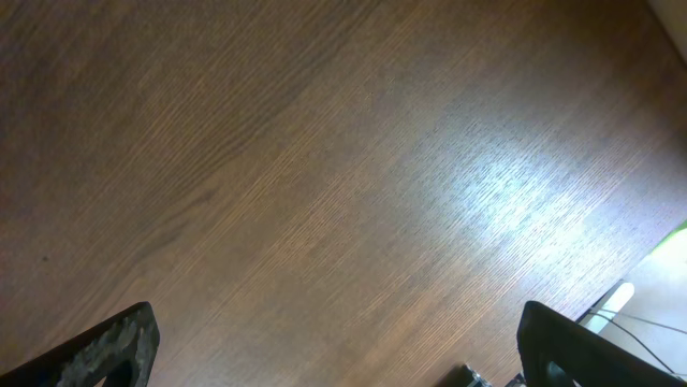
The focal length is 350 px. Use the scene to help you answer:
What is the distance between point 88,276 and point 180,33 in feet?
0.731

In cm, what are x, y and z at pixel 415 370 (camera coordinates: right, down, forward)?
(8.1, 19.1, 37.1)

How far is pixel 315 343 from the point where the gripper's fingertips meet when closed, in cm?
28.0

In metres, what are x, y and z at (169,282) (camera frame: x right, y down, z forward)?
(-0.155, 0.081, 0.314)

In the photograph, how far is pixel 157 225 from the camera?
30.0 centimetres

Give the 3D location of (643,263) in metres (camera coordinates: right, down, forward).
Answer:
(0.326, 0.077, 0.370)

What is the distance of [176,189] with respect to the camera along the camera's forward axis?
294 mm

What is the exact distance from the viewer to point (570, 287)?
1.208 ft

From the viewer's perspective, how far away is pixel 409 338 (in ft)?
1.181

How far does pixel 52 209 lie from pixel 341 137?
249 mm

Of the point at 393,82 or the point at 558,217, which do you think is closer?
the point at 393,82

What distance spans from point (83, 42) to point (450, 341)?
425 mm

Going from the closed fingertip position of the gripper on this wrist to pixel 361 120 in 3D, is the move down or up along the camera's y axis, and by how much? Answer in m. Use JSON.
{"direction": "up", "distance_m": 0.096}

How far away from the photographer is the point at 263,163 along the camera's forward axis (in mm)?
298

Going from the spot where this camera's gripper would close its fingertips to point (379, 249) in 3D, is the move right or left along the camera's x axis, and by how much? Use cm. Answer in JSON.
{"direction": "right", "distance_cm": 3.7}

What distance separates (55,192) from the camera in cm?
28.4

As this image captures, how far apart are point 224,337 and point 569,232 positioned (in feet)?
1.174

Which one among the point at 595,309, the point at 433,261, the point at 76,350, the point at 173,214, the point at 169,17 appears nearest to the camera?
the point at 76,350

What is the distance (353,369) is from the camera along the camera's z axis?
1.185 ft

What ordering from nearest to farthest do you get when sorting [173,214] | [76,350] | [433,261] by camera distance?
[76,350] → [173,214] → [433,261]

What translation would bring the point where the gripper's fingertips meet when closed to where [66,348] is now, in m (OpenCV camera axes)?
(-0.054, -0.004, -0.027)

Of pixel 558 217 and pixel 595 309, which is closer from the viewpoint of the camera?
pixel 558 217

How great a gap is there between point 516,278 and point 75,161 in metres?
0.420

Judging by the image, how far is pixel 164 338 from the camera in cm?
32.7

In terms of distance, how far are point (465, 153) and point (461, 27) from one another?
107 millimetres

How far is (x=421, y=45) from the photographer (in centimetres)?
29.0

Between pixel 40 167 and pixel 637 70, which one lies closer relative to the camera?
pixel 40 167
